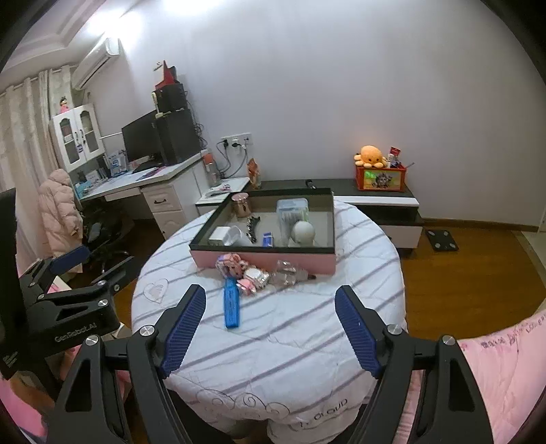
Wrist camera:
How far away does the surface at (226, 91) sit from the point where this was shot?
Options: 4.1 ft | 1.9 ft
4.1 ft
Verify: the surface at (384, 241) has smaller depth from the camera than the surface at (340, 141).
Options: No | Yes
Yes
How far away from the viewer does the surface at (111, 165) sit?
Options: 11.0 ft | 37.3 ft | 5.9 ft | 20.2 ft
5.9 ft
